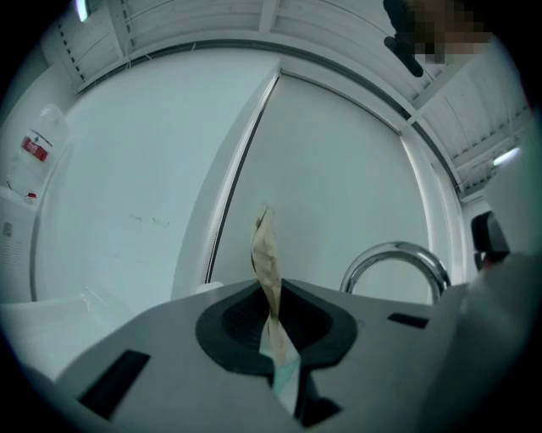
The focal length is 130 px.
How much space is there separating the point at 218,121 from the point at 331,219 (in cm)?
49.2

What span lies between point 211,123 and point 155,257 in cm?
34.6

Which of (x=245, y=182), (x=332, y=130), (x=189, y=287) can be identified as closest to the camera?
(x=189, y=287)

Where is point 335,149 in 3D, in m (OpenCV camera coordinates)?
(0.340, -0.354, 0.587)

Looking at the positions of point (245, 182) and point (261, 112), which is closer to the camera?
point (245, 182)

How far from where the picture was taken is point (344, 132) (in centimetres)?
66.7

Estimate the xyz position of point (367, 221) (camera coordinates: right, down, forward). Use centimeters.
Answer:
(42.9, 2.6, 49.4)

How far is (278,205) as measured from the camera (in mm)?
428

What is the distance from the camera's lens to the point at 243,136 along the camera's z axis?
448 millimetres

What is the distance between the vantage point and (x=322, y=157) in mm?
543

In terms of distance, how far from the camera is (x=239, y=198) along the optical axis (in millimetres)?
409

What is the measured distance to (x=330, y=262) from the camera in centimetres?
40.7

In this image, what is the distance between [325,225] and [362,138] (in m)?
0.792

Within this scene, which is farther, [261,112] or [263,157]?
[261,112]

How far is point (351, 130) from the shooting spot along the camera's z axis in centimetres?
70.0

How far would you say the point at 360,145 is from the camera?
0.664 m

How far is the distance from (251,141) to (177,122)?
0.959 feet
